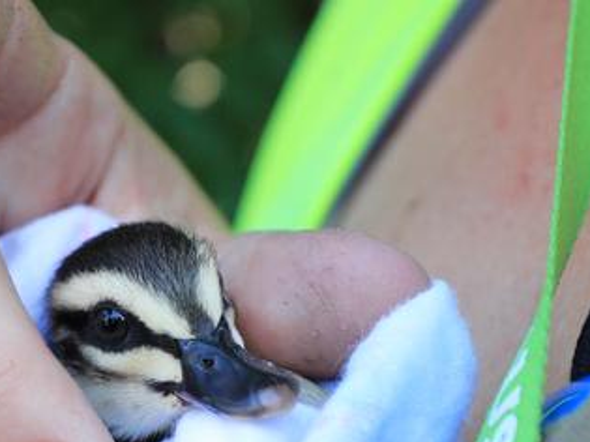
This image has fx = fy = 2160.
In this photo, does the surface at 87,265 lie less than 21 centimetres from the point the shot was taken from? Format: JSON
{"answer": false}

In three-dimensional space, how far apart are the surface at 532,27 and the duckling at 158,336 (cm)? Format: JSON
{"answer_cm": 7.2}

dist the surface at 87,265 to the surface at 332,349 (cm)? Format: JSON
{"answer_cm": 4.7}

